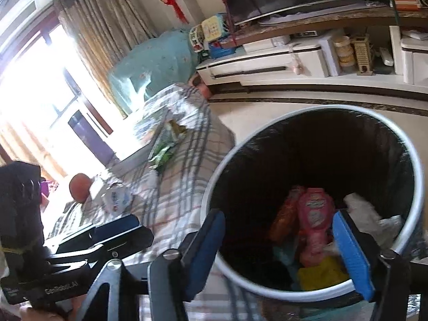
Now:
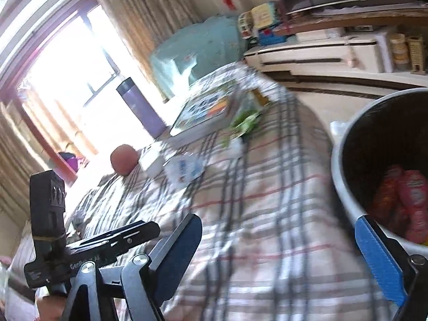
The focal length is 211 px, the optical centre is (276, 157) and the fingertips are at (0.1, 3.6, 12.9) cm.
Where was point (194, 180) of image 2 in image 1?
[126, 208]
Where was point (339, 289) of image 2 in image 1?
[206, 306]
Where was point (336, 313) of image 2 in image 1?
out of view
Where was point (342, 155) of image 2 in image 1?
[217, 184]
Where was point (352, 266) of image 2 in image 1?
[218, 288]
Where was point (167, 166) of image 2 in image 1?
[104, 198]
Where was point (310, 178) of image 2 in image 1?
[195, 209]
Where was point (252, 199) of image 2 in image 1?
[160, 226]
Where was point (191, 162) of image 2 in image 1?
[121, 193]
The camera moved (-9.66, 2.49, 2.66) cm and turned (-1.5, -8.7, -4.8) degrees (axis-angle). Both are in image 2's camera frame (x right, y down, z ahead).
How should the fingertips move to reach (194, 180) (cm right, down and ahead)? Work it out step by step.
Same point in image 1: (126, 208)
Lens distortion: too large to triangulate
Depth by eye ~ 30.7 cm
Right of the camera ~ -12.7 cm
Down from the camera ~ 3.4 cm
From the fingertips = (right, down, depth) - fingertips = (-12.7, 3.4, 30.7) - (0.1, 3.6, 12.9) = (-12.8, -0.2, 17.8) cm
Is that point where the fingertips would close? no
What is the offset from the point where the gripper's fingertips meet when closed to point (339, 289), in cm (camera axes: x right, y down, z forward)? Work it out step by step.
Same point in image 1: (206, 306)
Lens distortion: too large to triangulate
Depth by eye ~ 12.8 cm
Right of the camera ~ 4.6 cm
Down from the camera ~ 9.7 cm
From the fingertips = (right, down, depth) - fingertips = (4.6, 9.7, 12.8) - (0.1, 3.6, 12.9) = (4.5, 6.1, -0.1) cm
Is that point where the fingertips would close? no
